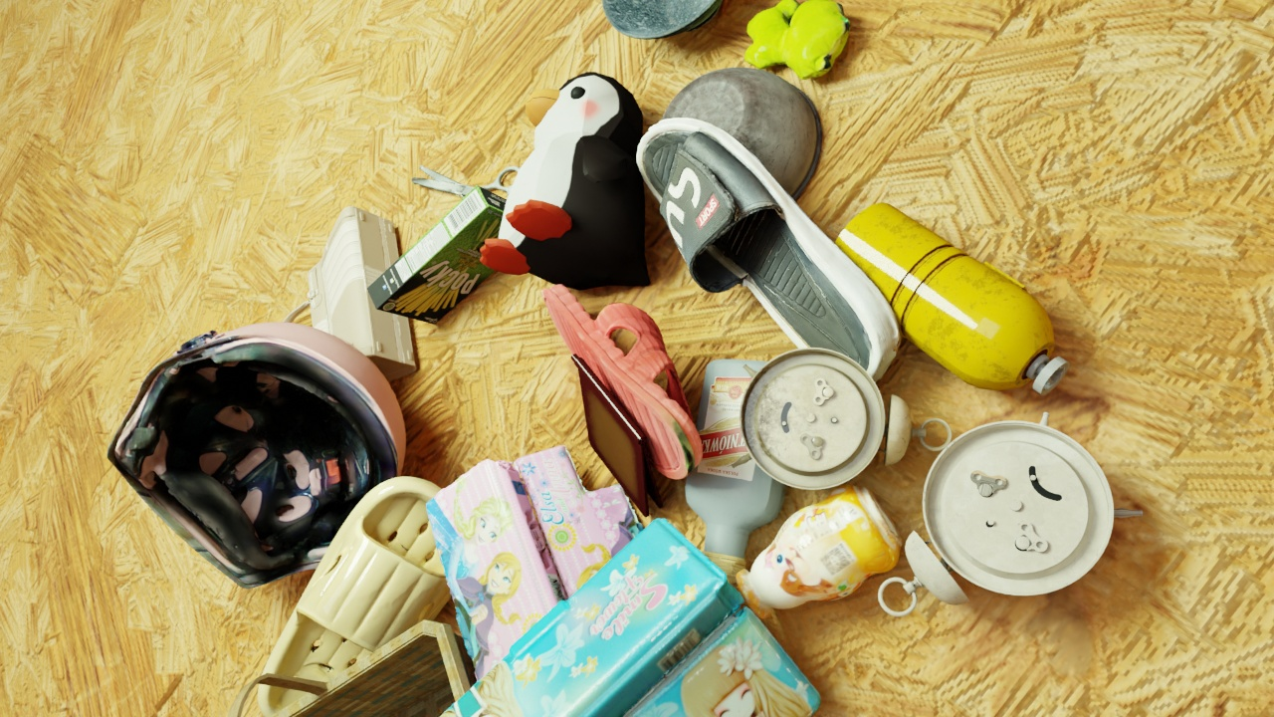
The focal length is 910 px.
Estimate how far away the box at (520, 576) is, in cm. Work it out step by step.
Edges: (464, 645), (624, 493)
Physical span ≈ 16.5 cm
Apparent span = √((624 - 464)² + (645 - 493)²) = 221 px
Distance = focal length · physical span / apparent span = 910 · 16.5 / 221 = 67.9 cm
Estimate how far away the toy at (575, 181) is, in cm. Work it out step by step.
Edges: (586, 72), (586, 289)
Physical span ≈ 18.7 cm
Apparent span = 289 - 72 = 217 px
Distance = focal length · physical span / apparent span = 910 · 18.7 / 217 = 78.4 cm
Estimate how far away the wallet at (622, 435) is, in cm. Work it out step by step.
Edges: (573, 355), (649, 515)
Physical span ≈ 13.3 cm
Apparent span = √((649 - 573)² + (515 - 355)²) = 177 px
Distance = focal length · physical span / apparent span = 910 · 13.3 / 177 = 68.4 cm
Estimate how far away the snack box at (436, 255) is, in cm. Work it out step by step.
Edges: (383, 311), (504, 199)
Physical span ≈ 15.3 cm
Apparent span = √((504 - 383)² + (311 - 199)²) = 165 px
Distance = focal length · physical span / apparent span = 910 · 15.3 / 165 = 84.4 cm
